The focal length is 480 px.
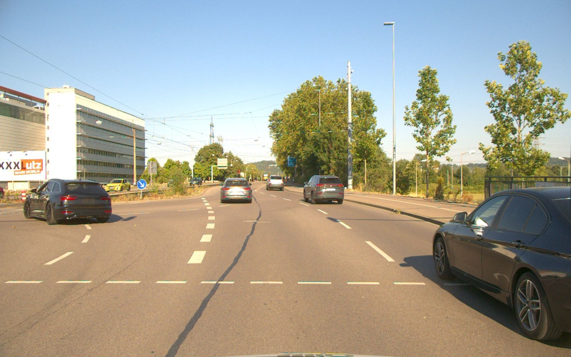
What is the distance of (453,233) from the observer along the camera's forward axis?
7.05 meters

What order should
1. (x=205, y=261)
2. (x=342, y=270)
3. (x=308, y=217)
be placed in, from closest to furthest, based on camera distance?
(x=342, y=270), (x=205, y=261), (x=308, y=217)

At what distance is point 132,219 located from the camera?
700 inches

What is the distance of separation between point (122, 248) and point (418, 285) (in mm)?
6624

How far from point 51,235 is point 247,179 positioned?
15.6 m

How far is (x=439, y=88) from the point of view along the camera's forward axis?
32149 mm

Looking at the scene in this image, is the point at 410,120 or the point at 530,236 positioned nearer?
the point at 530,236

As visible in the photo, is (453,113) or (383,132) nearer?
(453,113)

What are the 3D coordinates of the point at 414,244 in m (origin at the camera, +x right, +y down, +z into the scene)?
(2.88, 1.53, 11.15)

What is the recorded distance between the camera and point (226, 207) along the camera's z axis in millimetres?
24254

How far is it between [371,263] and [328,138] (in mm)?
50028

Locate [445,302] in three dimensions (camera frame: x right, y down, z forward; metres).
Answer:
(1.96, 1.52, 6.04)

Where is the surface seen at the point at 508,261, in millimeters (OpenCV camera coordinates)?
(2400, 901, 5266)

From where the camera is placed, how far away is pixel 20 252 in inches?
399

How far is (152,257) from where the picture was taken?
370 inches

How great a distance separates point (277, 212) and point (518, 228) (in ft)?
52.9

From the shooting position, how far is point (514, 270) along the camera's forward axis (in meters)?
5.18

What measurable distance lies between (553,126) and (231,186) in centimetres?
1627

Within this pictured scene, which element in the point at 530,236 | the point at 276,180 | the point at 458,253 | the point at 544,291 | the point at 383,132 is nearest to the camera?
the point at 544,291

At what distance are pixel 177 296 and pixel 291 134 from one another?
63.4 meters

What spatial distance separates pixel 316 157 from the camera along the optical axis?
64394 mm

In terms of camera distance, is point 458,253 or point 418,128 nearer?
point 458,253

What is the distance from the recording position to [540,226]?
5166mm
